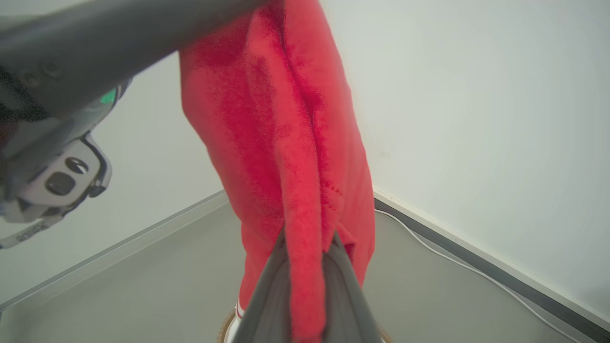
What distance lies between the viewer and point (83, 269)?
614 mm

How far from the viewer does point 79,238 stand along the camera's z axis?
0.592m

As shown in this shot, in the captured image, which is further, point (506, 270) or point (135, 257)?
point (135, 257)

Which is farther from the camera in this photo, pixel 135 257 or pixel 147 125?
pixel 135 257

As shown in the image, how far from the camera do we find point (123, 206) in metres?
0.625

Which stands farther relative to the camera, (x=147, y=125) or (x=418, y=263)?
(x=418, y=263)

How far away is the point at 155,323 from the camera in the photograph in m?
0.540

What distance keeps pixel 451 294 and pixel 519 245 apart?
0.650 ft

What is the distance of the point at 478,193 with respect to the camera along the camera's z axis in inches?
21.17

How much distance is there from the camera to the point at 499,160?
1.556ft

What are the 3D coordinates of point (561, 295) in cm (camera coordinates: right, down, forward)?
(56.5, 23.0, 48.1)

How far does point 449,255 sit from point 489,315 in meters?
0.166

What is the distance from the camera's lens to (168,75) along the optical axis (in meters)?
0.551

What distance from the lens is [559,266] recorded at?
0.463 m

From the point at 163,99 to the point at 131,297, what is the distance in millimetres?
507

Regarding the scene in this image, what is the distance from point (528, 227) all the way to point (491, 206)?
0.258ft

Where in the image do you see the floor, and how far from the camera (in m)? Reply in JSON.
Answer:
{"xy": [119, 296], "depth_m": 0.592}

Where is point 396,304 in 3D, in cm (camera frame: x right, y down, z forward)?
(23.2, 28.7, 58.7)
